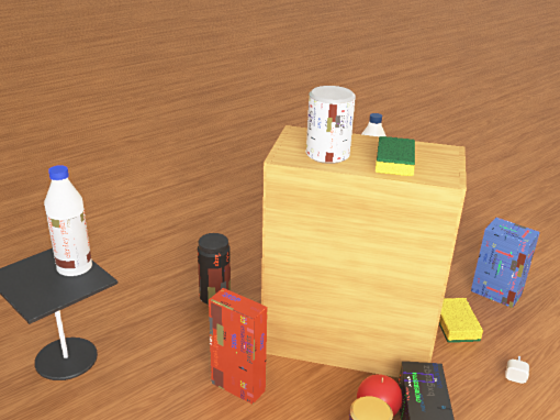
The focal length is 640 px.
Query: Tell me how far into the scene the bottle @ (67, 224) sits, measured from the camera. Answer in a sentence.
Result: The distance from the camera to the bottle @ (67, 224) is 1.083 meters.
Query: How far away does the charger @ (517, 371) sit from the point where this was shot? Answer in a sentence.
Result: In camera coordinates, the charger @ (517, 371) has a depth of 1.188 meters.
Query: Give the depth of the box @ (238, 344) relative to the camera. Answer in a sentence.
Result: In camera coordinates, the box @ (238, 344) has a depth of 1.087 meters.
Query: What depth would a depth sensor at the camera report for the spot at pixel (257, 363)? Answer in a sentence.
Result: The distance from the camera to the spot at pixel (257, 363) comes out to 1.102 meters.
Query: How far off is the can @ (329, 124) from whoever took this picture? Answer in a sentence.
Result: In this image, the depth of the can @ (329, 124) is roughly 1.017 meters.
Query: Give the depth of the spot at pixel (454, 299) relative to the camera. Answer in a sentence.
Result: The spot at pixel (454, 299) is at a depth of 1.372 meters.
